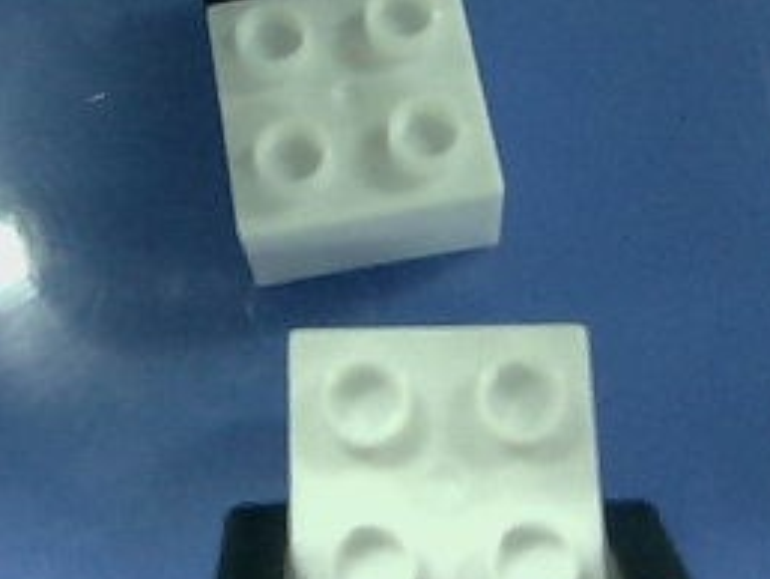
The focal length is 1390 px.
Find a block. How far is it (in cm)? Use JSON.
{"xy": [446, 496], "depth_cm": 14.0}
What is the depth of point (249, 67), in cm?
17.0
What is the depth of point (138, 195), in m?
0.190
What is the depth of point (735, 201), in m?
0.182
